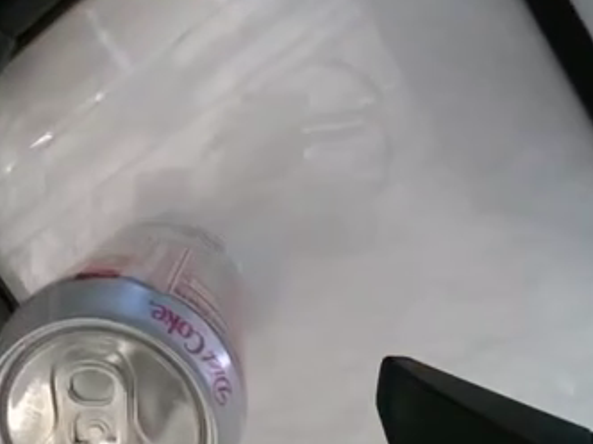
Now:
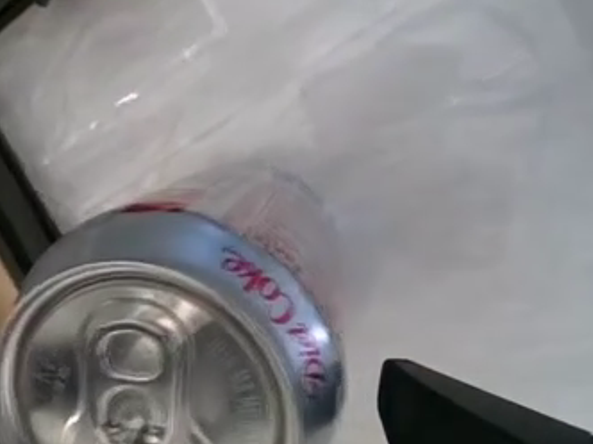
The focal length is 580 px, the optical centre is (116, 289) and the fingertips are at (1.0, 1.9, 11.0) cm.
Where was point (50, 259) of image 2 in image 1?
[19, 320]
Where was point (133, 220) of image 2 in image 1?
[82, 286]
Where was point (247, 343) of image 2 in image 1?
[174, 370]
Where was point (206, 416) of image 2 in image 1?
[148, 427]
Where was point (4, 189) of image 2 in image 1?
out of view
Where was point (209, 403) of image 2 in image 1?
[150, 417]
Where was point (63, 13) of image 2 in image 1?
out of view
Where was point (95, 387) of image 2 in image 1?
[64, 414]
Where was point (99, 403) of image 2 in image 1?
[67, 426]
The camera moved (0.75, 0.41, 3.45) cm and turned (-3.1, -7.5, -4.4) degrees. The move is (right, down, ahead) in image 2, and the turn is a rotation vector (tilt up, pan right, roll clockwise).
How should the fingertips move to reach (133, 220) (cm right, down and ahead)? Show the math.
Match in image 1: (82, 286)
Lens distortion: small
With the camera's turn undone = (82, 286) rotated by (3.1, 7.5, 4.4) degrees = (160, 255)
Parallax in y = 255 - 220 = 35 px
Pixels from centre = 255 - 289 = -34 px
Depth = (focal length * move down - pixels from centre * move ahead) / parallax = (580 * 0.41 - (-34) * 3.45) / 35 = (237.8 - (-117.3)) / 35 = 355.1 / 35 = 10.1 cm
Right of the camera = (x - centre x) * depth / focal length = (133 - 116) * 10.1 / 580 = 0.3 cm
Down from the camera = (y - centre y) * depth / focal length = (220 - 289) * 10.1 / 580 = -1.2 cm
Offset = (right, down, depth) - fingertips = (0.3, -1.2, 10.1) - (1.0, 1.9, 11.0) = (-0.7, -3.1, -0.9) cm
Is that point where the fingertips would close? no
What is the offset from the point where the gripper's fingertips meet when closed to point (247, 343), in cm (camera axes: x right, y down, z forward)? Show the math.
Match in image 1: (174, 370)
Lens distortion: small
With the camera's turn undone = (174, 370) rotated by (3.1, 7.5, 4.4) degrees = (246, 347)
Parallax in y = 347 - 343 = 4 px, too small to triangulate
Estimated depth ≈ 8.8 cm
Right of the camera = (x - centre x) * depth / focal length = (247 - 116) * 8.8 / 580 = 2.0 cm
Down from the camera = (y - centre y) * depth / focal length = (343 - 289) * 8.8 / 580 = 0.8 cm
Offset = (right, down, depth) - fingertips = (2.0, 0.8, 8.8) - (1.0, 1.9, 11.0) = (1.0, -1.1, -2.2) cm
Is that point where the fingertips would close? maybe
